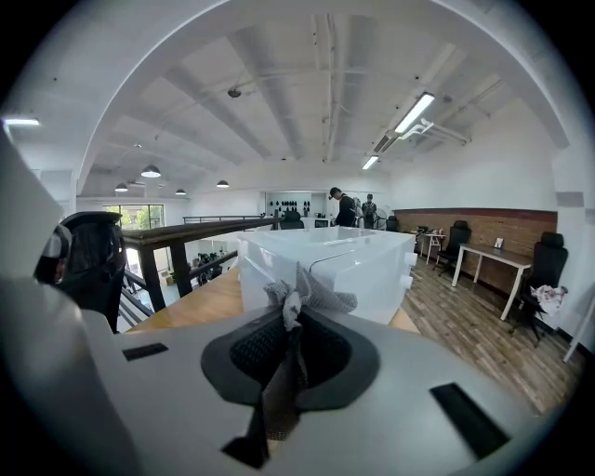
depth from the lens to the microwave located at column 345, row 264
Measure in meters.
Approximately 0.13 m.
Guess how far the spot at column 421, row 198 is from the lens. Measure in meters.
The depth is 3.35 m.
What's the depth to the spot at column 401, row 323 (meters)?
Estimated at 0.34 m.
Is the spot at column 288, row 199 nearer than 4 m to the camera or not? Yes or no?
no
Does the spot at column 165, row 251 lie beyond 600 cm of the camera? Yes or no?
no
